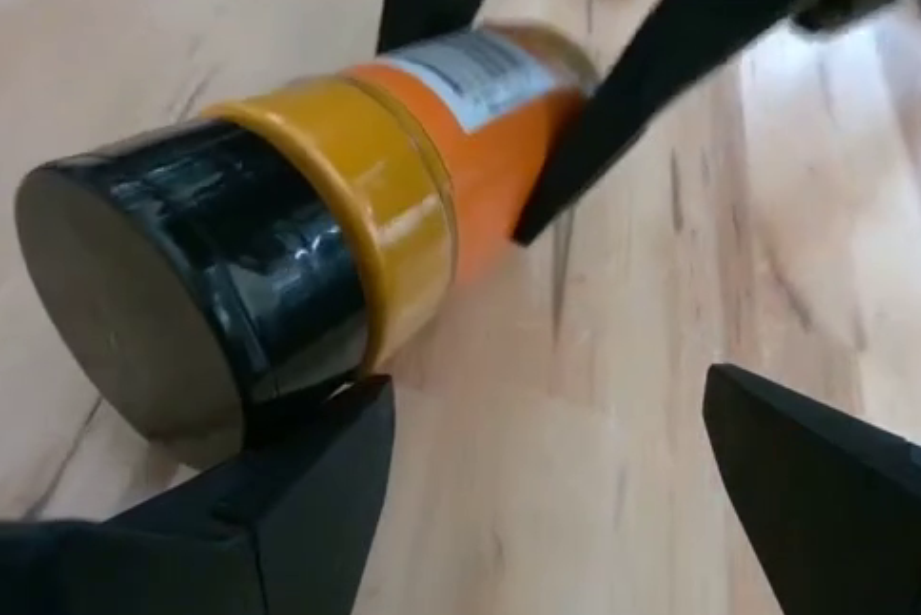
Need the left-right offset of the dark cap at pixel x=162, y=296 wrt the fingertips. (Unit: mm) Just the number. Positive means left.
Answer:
47
